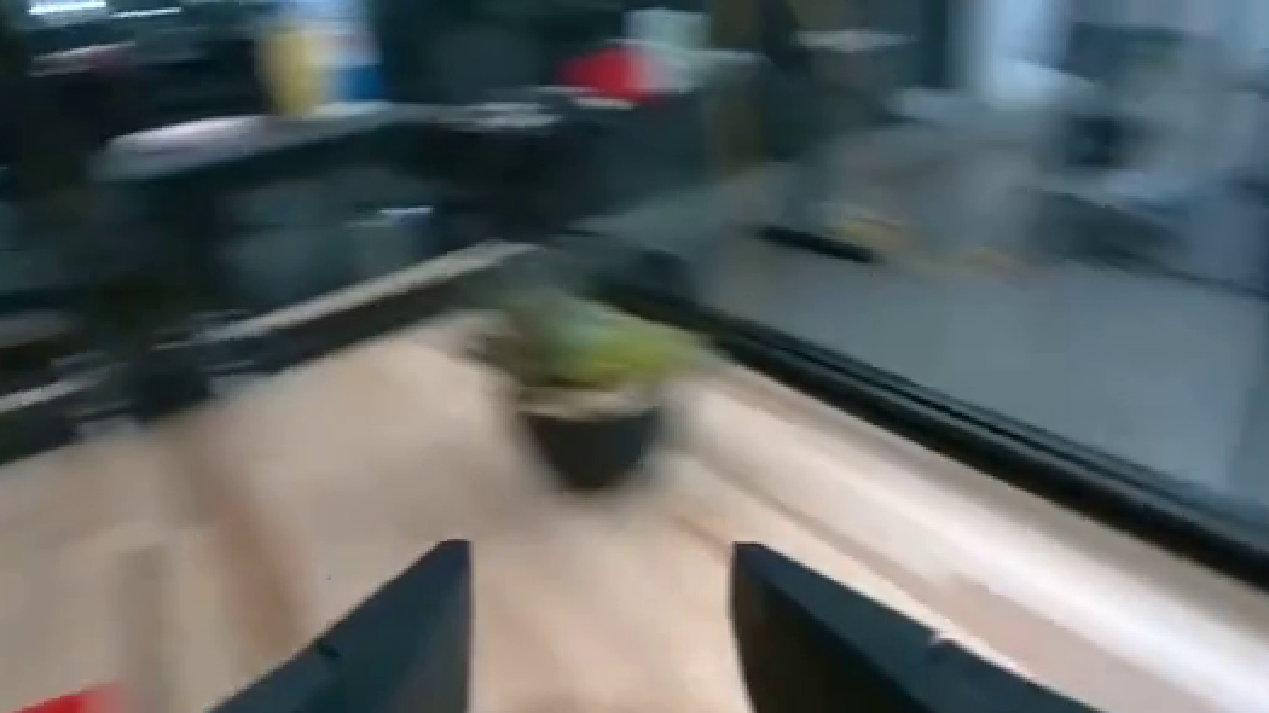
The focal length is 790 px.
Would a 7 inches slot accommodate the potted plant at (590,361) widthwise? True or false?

True.

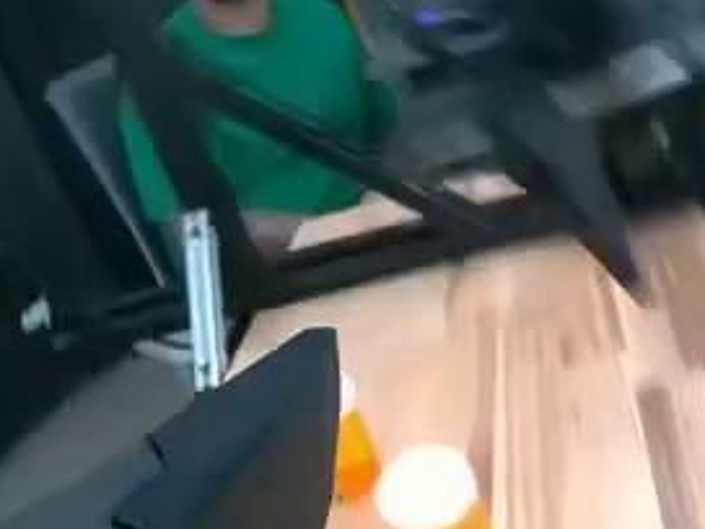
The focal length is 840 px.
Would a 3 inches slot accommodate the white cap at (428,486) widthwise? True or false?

True.

